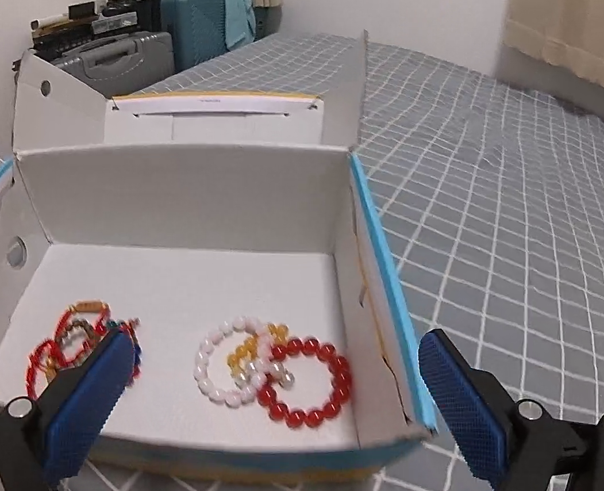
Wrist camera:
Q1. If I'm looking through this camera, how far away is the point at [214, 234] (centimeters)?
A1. Around 34.1 centimeters.

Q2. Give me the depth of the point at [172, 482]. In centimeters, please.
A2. Around 18.8 centimeters.

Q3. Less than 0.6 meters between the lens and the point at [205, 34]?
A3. Nope.

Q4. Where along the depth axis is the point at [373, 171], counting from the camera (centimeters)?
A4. Around 52.2 centimeters.

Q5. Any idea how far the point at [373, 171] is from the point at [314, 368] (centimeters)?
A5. Around 34.2 centimeters.

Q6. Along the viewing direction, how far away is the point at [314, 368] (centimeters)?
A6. Around 26.9 centimeters.

